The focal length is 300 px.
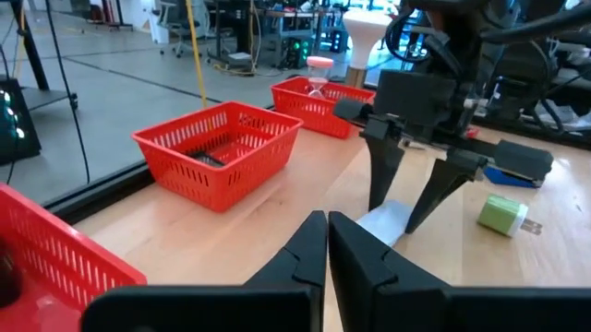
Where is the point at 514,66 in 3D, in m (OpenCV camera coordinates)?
(0.396, -0.188, 0.540)

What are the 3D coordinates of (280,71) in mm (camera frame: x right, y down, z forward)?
(-252, -1406, 4278)

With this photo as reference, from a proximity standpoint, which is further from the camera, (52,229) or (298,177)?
(298,177)

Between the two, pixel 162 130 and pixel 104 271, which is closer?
pixel 104 271

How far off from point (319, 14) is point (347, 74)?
14.652 ft

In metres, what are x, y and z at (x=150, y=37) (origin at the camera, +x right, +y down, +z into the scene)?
(-2.616, -2.344, 5.249)

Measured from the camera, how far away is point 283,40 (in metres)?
4.190

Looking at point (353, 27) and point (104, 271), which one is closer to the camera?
point (104, 271)

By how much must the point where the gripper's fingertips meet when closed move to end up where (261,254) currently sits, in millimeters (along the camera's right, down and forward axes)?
(-39, 48, 126)

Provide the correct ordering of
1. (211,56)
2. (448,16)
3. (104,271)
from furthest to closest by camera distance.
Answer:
1. (211,56)
2. (448,16)
3. (104,271)

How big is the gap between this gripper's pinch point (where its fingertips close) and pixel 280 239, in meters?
0.152

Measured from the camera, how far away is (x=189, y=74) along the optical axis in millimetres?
3793

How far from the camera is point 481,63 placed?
225 mm

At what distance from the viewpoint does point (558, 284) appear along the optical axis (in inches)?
9.50

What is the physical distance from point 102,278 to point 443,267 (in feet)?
0.787

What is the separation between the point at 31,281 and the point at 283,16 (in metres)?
4.237

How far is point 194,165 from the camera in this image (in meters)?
0.250

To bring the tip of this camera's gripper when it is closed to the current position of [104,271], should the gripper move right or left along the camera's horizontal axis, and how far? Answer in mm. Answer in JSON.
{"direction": "left", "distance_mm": 108}

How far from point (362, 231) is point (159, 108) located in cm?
302.3

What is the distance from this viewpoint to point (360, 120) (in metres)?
0.282

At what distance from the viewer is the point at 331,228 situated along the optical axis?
91mm

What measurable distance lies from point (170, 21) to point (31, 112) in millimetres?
2831

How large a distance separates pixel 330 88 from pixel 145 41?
5872mm

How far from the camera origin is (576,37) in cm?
76.7

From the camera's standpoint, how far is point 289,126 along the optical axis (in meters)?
0.357

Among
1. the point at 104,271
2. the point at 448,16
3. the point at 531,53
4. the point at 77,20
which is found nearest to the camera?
the point at 104,271

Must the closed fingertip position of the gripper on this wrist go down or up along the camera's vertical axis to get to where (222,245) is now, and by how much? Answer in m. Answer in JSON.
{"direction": "down", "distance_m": 0.042}
